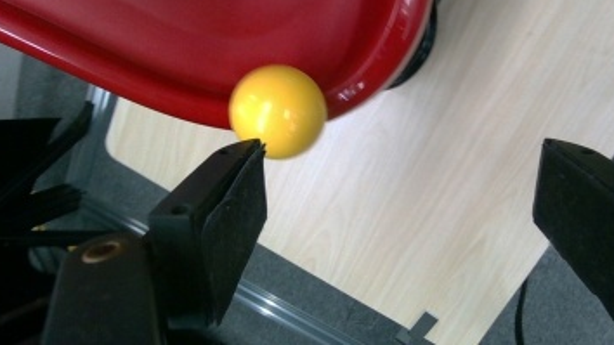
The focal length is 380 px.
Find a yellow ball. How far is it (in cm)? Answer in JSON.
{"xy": [278, 110], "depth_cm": 11.6}
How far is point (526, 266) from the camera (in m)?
0.466
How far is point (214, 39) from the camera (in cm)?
15.0
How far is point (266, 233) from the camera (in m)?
0.521
